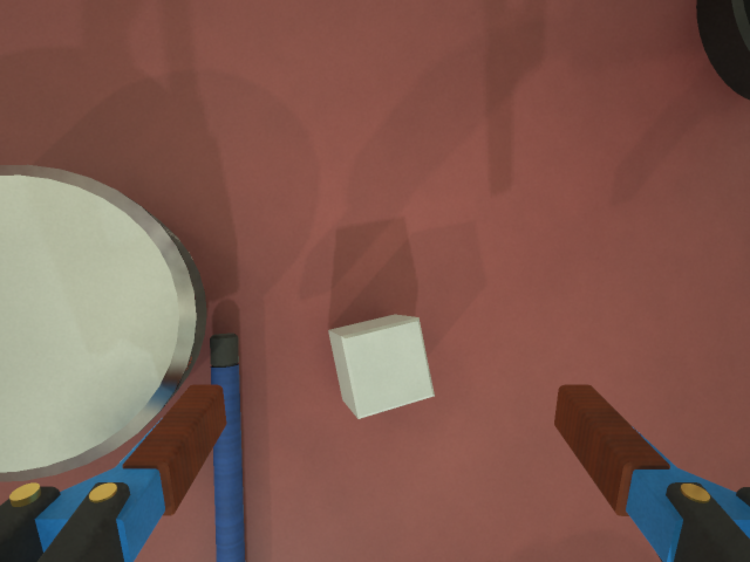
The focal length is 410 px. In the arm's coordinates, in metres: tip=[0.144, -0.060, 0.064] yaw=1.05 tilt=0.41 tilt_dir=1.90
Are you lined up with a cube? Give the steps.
Cube: at (381, 364)
Going straight down, the gripper lands at: (375, 393)
Error right in the image ≈ 0.002 m
Error up in the image ≈ 0.010 m
Image right, in the arm's axes = (cos(yaw), sin(yaw)) = (cos(1.05), sin(1.05)) = (0.498, 0.867)
Image up, in the arm's axes = (-sin(yaw), cos(yaw)) = (-0.867, 0.498)
Move = error right × image right + error up × image up = 0.002 × (0.498, 0.867) + 0.010 × (-0.867, 0.498) = (-0.008, 0.007) m
Target = tip + move = (0.144, -0.060) + (-0.008, 0.007) = (0.136, -0.053) m
Length of the move = √((-0.008)² + 0.007²) = 0.011 m
Lined up (within 0.02 m)? 0.011 < 0.02, so yes
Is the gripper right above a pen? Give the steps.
Pen: at (227, 452)
Going straight down, the gripper lands at: (375, 393)
Error right in the image ≈ -0.048 m
Error up in the image ≈ -0.021 m
Image right, in the arm's axes = (cos(yaw), sin(yaw)) = (cos(1.05), sin(1.05)) = (0.498, 0.867)
Image up, in the arm's axes = (-sin(yaw), cos(yaw)) = (-0.867, 0.498)
Move = error right × image right + error up × image up = -0.048 × (0.498, 0.867) + (-0.021) × (-0.867, 0.498) = (-0.006, -0.052) m
Target = tip + move = (0.144, -0.060) + (-0.006, -0.052) = (0.138, -0.112) m
Length of the move = √((-0.006)² + (-0.052)²) = 0.052 m
Lined up (within 0.02 m)? 0.052 ≥ 0.02, so no
